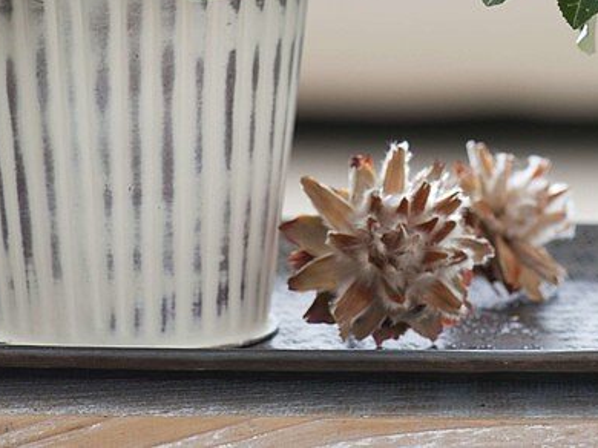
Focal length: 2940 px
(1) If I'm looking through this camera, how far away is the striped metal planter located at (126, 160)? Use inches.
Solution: 38.1 in.
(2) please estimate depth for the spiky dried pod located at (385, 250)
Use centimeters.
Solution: 97.8 cm.
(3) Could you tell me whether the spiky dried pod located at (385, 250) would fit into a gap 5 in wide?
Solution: Yes.
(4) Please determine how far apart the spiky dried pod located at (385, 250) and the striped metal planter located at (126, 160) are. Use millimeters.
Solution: 91 mm.
